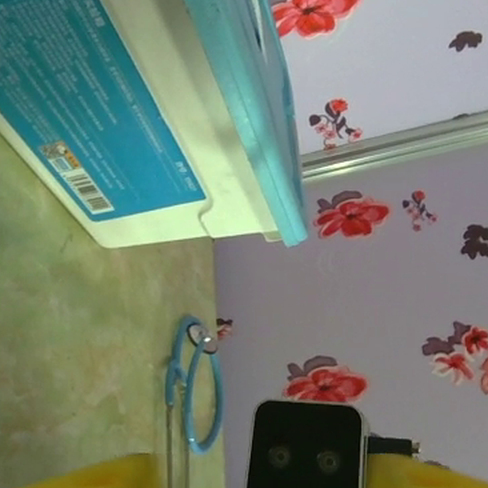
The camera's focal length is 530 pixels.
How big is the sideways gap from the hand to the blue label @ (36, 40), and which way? Left: 0.131 metres
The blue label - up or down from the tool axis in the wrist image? Up
